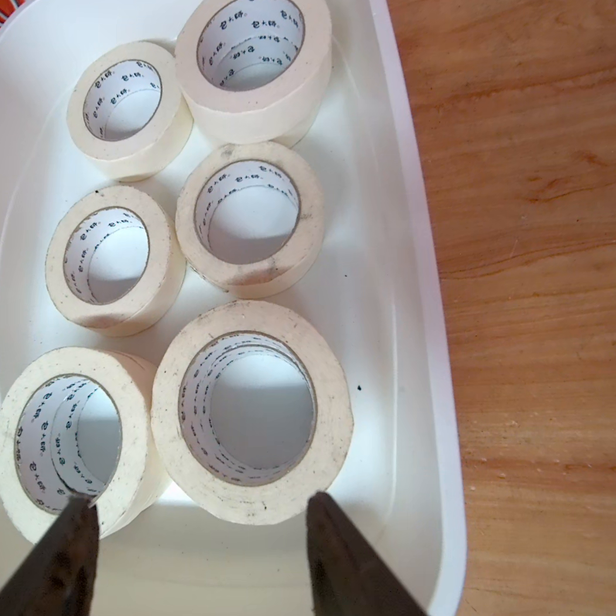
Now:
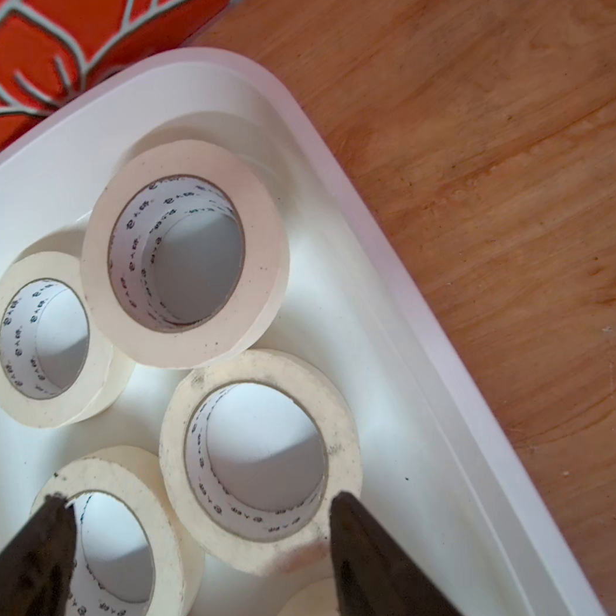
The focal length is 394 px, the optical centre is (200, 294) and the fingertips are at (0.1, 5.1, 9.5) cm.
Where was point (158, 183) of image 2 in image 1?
out of view
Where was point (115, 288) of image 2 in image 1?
[198, 57]
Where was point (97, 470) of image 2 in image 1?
[129, 194]
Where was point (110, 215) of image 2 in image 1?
[213, 9]
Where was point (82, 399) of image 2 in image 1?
[136, 146]
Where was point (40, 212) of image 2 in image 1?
[150, 13]
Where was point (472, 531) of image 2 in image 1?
[378, 321]
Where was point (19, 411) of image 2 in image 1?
[84, 143]
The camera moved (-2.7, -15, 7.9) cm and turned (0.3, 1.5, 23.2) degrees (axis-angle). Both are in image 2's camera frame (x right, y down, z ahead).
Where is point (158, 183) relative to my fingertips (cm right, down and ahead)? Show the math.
Match in image 1: out of view, so can't triangulate
Depth ≈ 22.1 cm
Right of the camera ≈ -2.3 cm
Down from the camera ≈ -5.8 cm
Offset = (right, down, depth) - fingertips = (-2.3, -5.8, 22.1) - (0.1, 5.1, 9.5) = (-2.4, -10.9, 12.6) cm
Between the fingers? no
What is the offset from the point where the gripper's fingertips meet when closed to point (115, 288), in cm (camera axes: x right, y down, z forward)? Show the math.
Match in image 1: (198, 57)
Lens distortion: small, but non-square pixels can throw off triangulation
Depth ≈ 22.5 cm
Right of the camera = (x - centre x) * depth / focal length = (115 - 200) * 22.5 / 394 = -4.9 cm
Down from the camera = (y - centre y) * depth / focal length = (288 - 294) * 22.5 / 394 = -0.3 cm
Offset = (right, down, depth) - fingertips = (-4.9, -0.3, 22.5) - (0.1, 5.1, 9.5) = (-5.0, -5.4, 13.0) cm
Between the fingers? no
